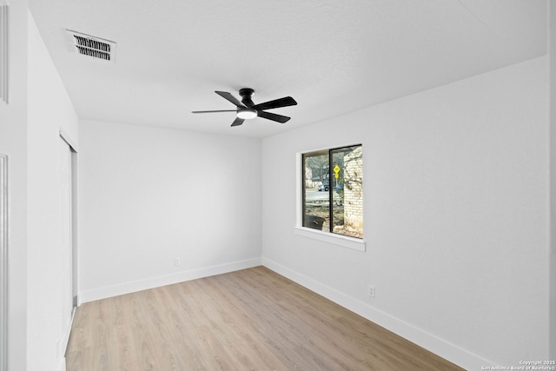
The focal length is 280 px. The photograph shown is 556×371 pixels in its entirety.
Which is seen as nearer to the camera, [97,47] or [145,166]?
[97,47]

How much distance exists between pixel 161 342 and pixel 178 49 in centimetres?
267

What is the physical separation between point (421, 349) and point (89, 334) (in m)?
3.34

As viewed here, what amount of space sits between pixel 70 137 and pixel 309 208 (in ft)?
10.4

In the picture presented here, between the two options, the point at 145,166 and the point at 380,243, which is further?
the point at 145,166

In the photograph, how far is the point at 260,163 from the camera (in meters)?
5.29

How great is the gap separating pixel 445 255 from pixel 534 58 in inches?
65.5

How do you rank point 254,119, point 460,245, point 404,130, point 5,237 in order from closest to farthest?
point 5,237, point 460,245, point 404,130, point 254,119

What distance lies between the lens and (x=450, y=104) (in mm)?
2461

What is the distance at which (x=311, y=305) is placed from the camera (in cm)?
355

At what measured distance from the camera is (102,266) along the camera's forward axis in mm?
3814

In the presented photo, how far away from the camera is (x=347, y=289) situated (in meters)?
3.48

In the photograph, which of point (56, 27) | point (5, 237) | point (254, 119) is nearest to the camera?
point (5, 237)

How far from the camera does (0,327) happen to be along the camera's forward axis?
744 millimetres

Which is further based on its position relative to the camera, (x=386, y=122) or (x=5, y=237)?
(x=386, y=122)

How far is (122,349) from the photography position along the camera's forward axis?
8.64 ft

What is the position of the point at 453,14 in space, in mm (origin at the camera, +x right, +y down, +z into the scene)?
(936, -915, 1479)

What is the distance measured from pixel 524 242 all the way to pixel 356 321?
182 cm

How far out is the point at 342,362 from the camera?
243 centimetres

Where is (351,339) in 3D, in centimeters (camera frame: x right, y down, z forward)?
(74, 154, 278)

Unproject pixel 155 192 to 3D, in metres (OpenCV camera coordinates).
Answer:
(-1.87, 0.11, 4.22)

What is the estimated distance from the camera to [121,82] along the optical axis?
7.90ft

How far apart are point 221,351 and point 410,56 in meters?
2.96
